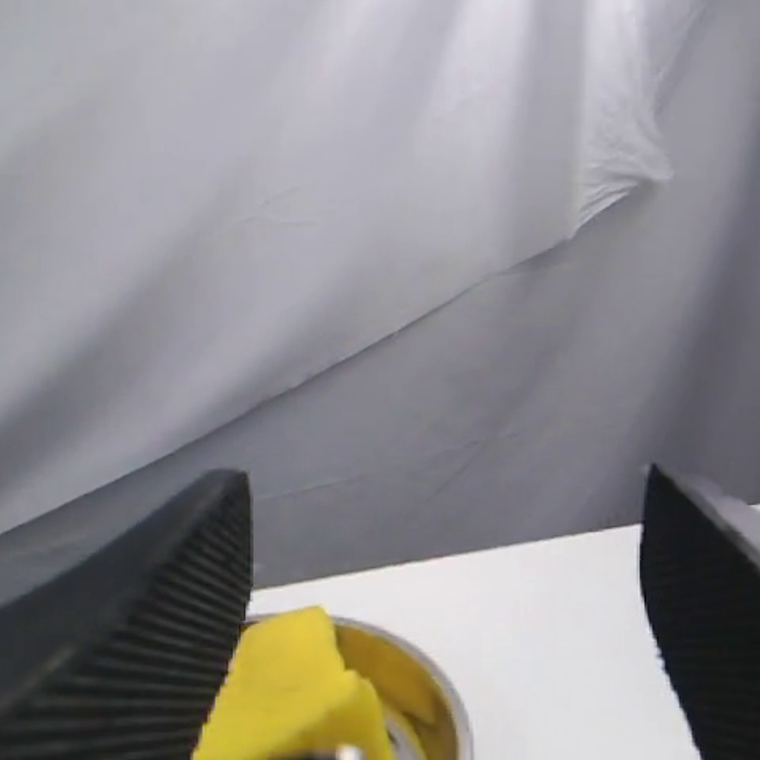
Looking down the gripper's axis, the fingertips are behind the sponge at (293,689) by 20.9 centimeters.
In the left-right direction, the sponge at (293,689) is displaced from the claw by 7.6 centimeters left.
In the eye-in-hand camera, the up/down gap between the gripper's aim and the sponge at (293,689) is 22.9 centimeters down.
